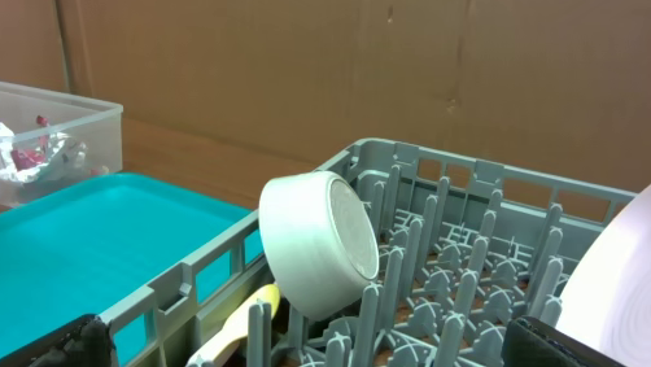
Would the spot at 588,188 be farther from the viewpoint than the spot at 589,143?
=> No
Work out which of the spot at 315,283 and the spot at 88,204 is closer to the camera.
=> The spot at 315,283
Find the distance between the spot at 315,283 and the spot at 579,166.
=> Around 424 millimetres
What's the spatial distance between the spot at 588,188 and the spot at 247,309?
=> Around 359 millimetres
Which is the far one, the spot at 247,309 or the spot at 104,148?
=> The spot at 104,148
